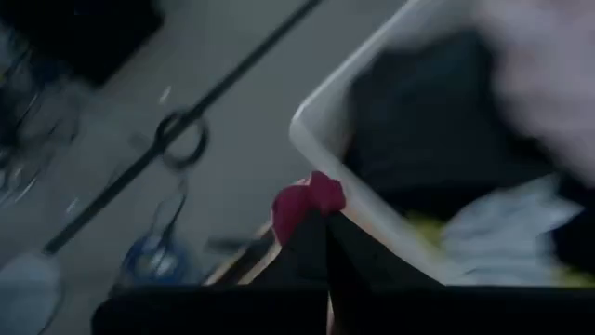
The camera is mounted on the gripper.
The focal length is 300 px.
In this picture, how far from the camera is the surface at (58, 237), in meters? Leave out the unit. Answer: 1.496
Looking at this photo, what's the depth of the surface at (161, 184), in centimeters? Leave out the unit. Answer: 146.3
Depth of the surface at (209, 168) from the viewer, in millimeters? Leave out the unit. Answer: 1452
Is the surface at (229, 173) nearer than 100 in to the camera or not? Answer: Yes
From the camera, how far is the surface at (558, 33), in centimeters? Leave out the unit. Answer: 23.2
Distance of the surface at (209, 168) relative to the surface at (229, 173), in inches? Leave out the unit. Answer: 4.3
